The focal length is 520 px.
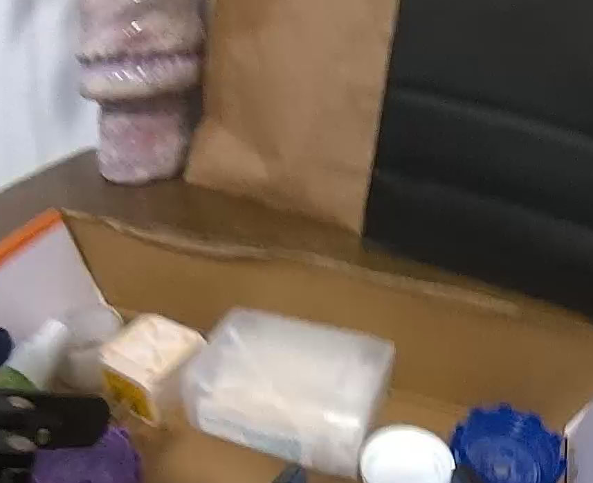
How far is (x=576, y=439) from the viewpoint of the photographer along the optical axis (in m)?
0.212

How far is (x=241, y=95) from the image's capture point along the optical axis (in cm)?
47.9

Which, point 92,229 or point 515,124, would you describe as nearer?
point 92,229

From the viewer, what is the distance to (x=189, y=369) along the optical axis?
0.227 metres

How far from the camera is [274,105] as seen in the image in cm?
45.3

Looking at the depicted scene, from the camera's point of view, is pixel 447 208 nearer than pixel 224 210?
Yes

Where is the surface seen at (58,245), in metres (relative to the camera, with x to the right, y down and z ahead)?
(-0.145, -0.004, 0.291)

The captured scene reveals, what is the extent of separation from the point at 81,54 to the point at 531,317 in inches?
18.68

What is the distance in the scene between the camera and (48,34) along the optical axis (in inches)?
26.30

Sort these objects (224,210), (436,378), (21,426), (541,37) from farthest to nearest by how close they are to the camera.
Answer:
(224,210) > (541,37) > (436,378) > (21,426)

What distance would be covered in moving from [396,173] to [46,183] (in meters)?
0.400

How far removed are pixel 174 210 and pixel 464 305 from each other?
0.316 m

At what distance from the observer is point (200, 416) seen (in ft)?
0.726

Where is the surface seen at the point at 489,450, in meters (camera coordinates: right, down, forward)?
(0.084, 0.090, 0.202)

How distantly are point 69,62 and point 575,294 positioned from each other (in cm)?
69.7

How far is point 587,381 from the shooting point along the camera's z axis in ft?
0.690

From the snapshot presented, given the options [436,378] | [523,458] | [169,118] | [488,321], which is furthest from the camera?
[169,118]

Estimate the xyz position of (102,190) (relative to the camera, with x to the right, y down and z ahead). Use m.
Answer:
(-0.204, -0.061, 0.519)

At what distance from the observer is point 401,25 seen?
341mm

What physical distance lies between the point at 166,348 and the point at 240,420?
55 mm

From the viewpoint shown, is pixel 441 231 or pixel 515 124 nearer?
pixel 515 124

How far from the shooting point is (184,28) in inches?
18.78

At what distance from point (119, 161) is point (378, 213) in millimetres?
289
